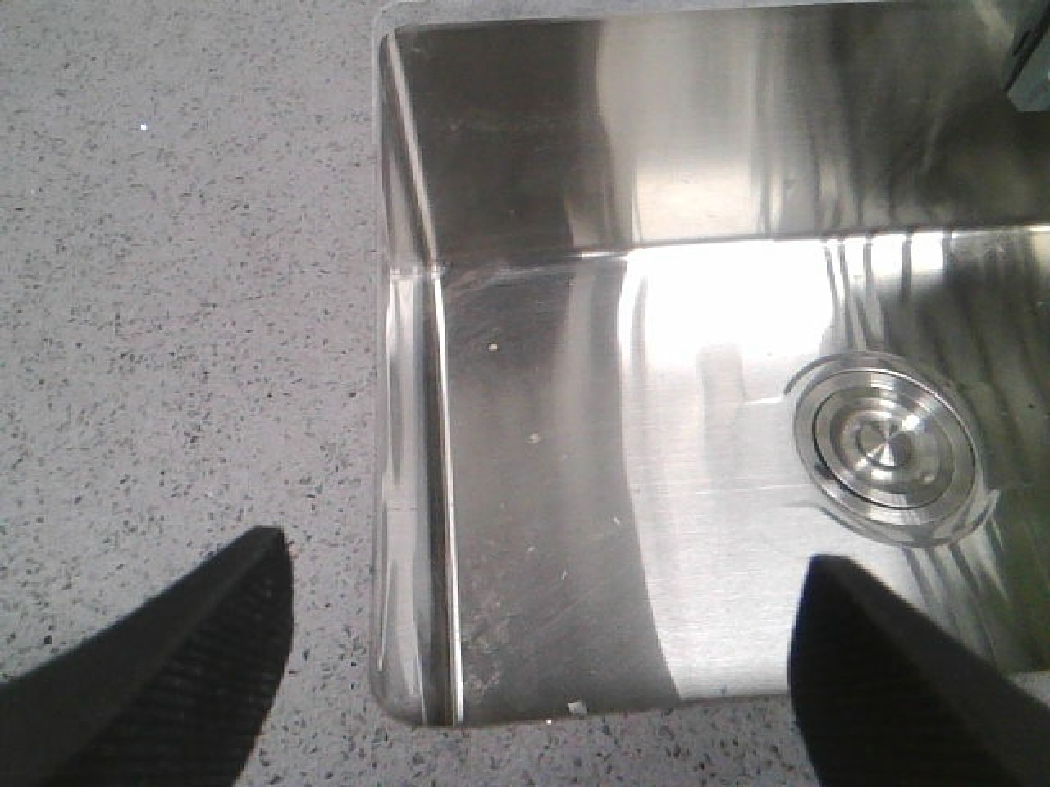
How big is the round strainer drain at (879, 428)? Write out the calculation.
True size: about 12.5 cm
Opposite edges: (849, 359), (929, 543)
Apparent size = sqrt((929 - 849)^2 + (543 - 359)^2) = 201 px
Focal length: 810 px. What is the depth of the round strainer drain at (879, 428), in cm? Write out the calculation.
Depth = focal length * true size / apparent size = 810 * 12.5 / 201 = 50.4 cm
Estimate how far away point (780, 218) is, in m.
0.569
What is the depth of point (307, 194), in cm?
34.3
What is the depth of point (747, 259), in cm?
57.4
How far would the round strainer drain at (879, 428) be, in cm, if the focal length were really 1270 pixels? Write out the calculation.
Depth = focal length * true size / apparent size = 1270 * 12.5 / 201 = 79.0 cm
